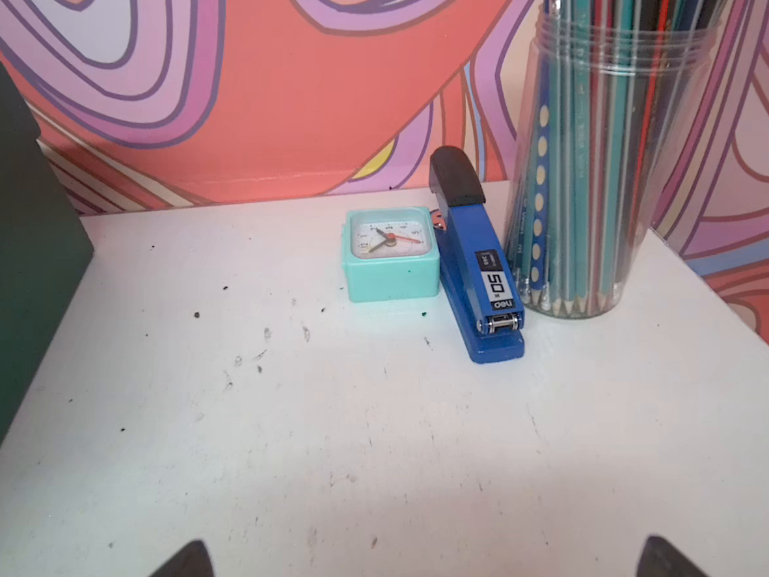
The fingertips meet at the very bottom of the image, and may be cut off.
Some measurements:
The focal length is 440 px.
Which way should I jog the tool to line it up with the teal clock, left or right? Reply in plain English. Left, judging by the image.
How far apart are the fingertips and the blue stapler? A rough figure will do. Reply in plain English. The gap is 7 inches.
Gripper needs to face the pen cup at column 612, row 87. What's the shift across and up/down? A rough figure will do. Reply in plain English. 3 inches to the right and 3 inches up should do it.
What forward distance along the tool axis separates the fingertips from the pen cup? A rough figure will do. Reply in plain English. Still 6 inches.
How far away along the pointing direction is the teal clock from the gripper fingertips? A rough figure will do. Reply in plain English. About 8 inches.
